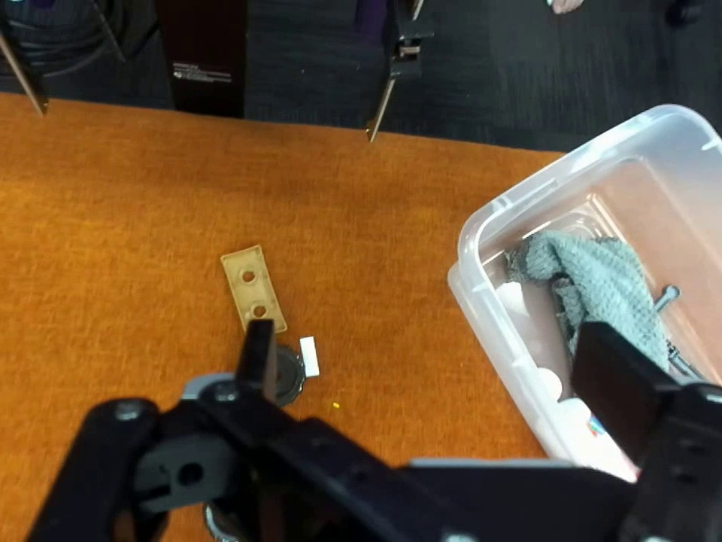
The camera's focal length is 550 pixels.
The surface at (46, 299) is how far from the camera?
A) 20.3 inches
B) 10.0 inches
A)
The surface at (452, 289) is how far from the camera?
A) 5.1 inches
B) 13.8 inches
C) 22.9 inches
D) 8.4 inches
C)
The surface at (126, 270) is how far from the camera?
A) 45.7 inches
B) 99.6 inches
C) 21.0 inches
C)
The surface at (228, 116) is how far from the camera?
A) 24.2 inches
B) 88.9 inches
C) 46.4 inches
A)
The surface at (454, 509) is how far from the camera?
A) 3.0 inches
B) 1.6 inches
A)
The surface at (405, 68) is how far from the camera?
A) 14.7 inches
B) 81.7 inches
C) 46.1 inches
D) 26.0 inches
A)
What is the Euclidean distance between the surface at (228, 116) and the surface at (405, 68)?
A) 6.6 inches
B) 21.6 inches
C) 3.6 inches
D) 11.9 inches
D)
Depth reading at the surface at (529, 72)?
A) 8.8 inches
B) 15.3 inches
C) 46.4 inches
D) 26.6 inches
C)
